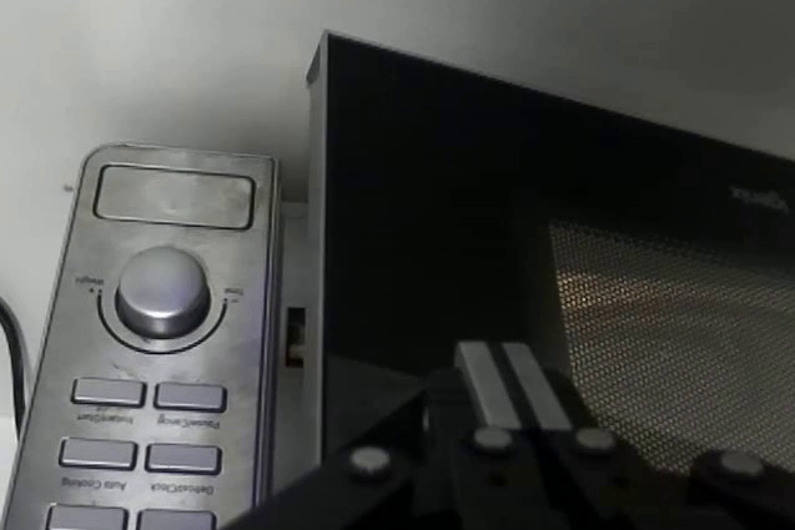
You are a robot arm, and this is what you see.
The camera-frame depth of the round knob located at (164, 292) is 29.5 cm.
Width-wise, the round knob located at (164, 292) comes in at 3.2 cm.
